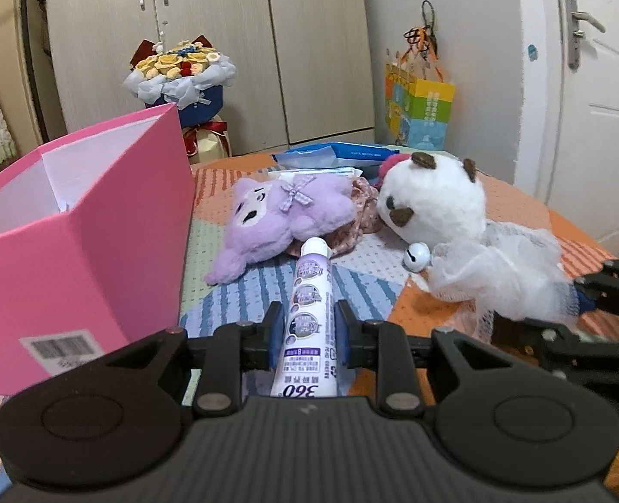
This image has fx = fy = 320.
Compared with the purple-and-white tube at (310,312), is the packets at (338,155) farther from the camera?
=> yes
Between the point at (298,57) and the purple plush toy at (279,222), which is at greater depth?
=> It would be the point at (298,57).
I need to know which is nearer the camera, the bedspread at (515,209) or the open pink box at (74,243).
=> That would be the open pink box.
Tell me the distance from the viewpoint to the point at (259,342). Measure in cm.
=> I'd say 10.7 centimeters.
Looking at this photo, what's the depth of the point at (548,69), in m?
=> Looks like 0.463 meters.
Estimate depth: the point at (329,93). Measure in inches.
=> 39.3 inches from the camera.
